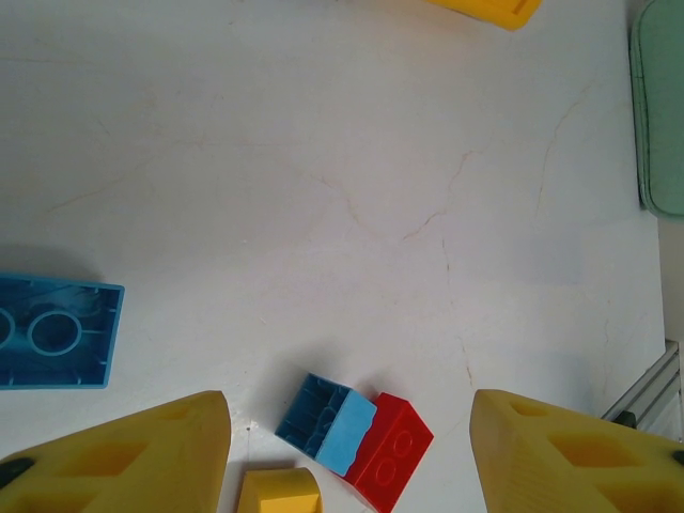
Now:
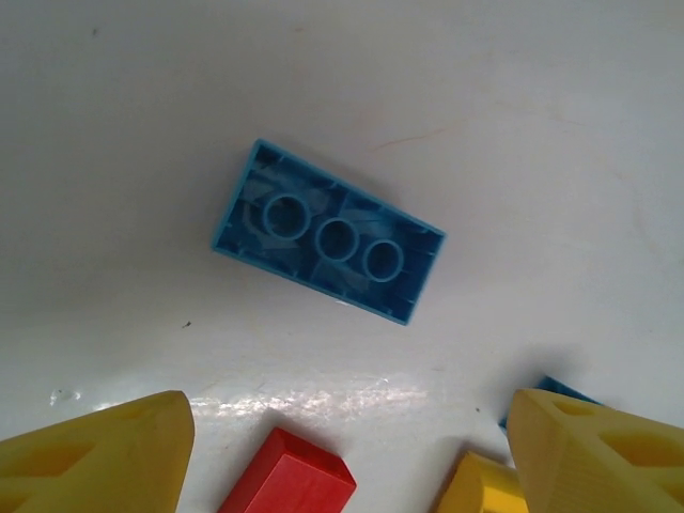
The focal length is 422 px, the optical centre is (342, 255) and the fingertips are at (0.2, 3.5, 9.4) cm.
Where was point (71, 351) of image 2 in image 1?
out of view
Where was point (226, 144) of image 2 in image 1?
out of view
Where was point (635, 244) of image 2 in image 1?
[358, 235]
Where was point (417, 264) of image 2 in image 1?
[107, 322]
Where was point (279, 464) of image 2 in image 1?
out of view
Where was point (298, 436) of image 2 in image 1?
out of view
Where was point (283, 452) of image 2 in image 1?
out of view
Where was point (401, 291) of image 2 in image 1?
[98, 353]
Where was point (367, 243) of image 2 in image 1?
[30, 321]
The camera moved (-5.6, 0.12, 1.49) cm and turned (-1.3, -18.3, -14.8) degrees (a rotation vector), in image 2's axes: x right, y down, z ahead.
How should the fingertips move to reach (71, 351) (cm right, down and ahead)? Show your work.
Same point in image 1: out of view, so can't triangulate
Depth ~ 12.1 cm
Right of the camera = (x - centre x) * depth / focal length = (71 - 342) * 12.1 / 422 = -7.8 cm
Down from the camera = (y - centre y) * depth / focal length = (351 - 255) * 12.1 / 422 = 2.8 cm
Offset = (right, down, depth) - fingertips = (-7.8, 2.8, 12.1) - (0.2, 3.5, 9.4) = (-8.0, -0.7, 2.7) cm
Between the fingers? no
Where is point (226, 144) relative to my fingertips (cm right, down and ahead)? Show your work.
Same point in image 1: out of view, so can't triangulate
Depth ~ 12.8 cm
Right of the camera = (x - centre x) * depth / focal length = (226 - 342) * 12.8 / 422 = -3.5 cm
Down from the camera = (y - centre y) * depth / focal length = (144 - 255) * 12.8 / 422 = -3.4 cm
Offset = (right, down, depth) - fingertips = (-3.5, -3.4, 12.8) - (0.2, 3.5, 9.4) = (-3.7, -6.9, 3.4) cm
Between the fingers? no
